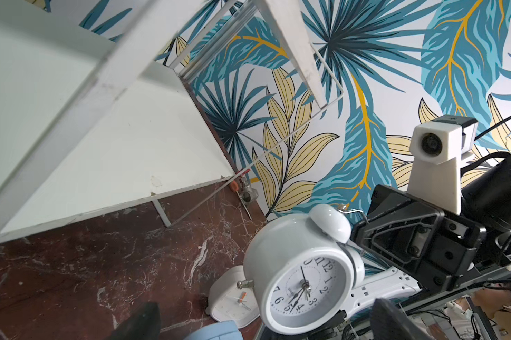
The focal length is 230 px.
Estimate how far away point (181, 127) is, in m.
0.313
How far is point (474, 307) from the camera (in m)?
0.622
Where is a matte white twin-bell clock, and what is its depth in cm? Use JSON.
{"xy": [306, 280], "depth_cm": 18.7}
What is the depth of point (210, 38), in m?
0.804
